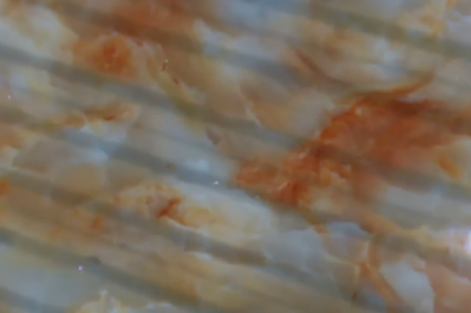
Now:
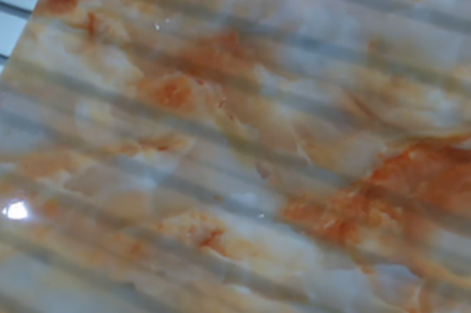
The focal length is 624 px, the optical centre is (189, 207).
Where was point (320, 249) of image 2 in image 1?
[275, 213]
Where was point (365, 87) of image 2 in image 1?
[309, 41]
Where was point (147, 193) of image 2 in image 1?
[100, 166]
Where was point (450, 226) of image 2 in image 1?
[397, 181]
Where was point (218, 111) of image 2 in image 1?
[161, 74]
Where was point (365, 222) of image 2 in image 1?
[315, 182]
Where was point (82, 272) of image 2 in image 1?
[45, 249]
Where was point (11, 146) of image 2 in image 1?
out of view
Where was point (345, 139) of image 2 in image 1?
[292, 98]
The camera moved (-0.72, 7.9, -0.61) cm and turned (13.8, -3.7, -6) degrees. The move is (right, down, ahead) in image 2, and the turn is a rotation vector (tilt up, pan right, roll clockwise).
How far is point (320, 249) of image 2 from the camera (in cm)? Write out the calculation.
Same point in image 1: (275, 213)
Lens distortion: small
With the camera's turn undone = (275, 213) rotated by (-13.8, 3.7, 6) degrees = (311, 379)
Disparity in y = 379 - 249 = 130 px
Pixels from centre = 379 - 207 = 172 px
Depth = (focal length * move down - pixels from centre * move ahead) / disparity = (624 * 7.9 - 172 * (-0.61)) / 130 = (4929.6 - (-104.92)) / 130 = 5034.52 / 130 = 38.7 cm
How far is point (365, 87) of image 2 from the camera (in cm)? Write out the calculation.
Same point in image 1: (309, 41)
Lens distortion: small
With the camera's turn undone = (309, 41) rotated by (-13.8, 3.7, 6) degrees = (356, 209)
Disparity in y = 209 - 87 = 122 px
Pixels from centre = 209 - 207 = 2 px
Depth = (focal length * move down - pixels from centre * move ahead) / disparity = (624 * 7.9 - 2 * (-0.61)) / 122 = (4929.6 - (-1.22)) / 122 = 4930.82 / 122 = 40.4 cm
